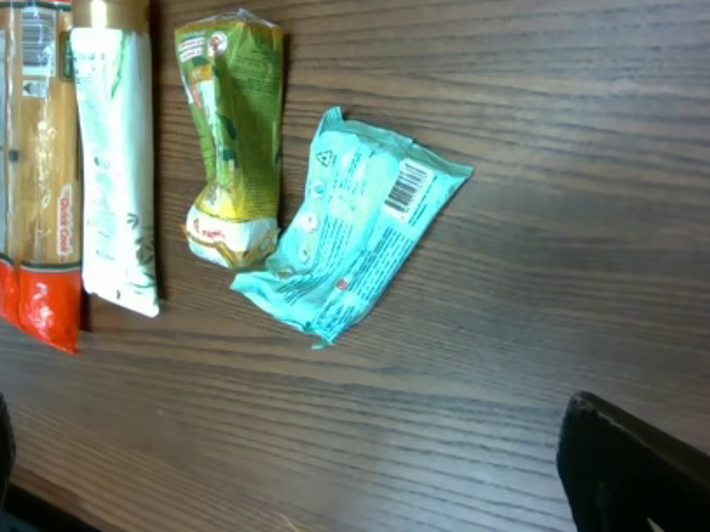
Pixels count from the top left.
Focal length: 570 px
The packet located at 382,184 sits 28.9 cm from the camera.
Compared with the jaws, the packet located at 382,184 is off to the right.
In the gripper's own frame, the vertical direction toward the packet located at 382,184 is down.
